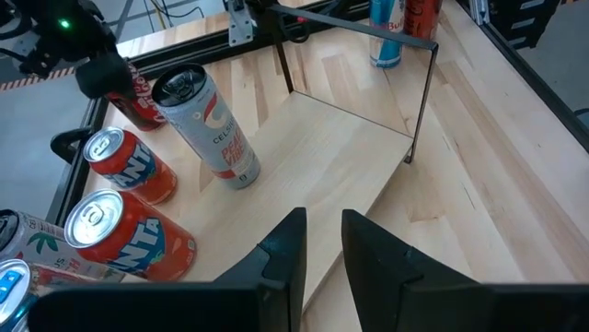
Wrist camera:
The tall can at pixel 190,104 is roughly five centimetres across.
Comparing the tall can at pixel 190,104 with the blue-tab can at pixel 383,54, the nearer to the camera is the tall can.
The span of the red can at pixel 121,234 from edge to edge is six centimetres.
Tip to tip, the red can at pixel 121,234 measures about thirteen centimetres.
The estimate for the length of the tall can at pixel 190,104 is fifteen centimetres.
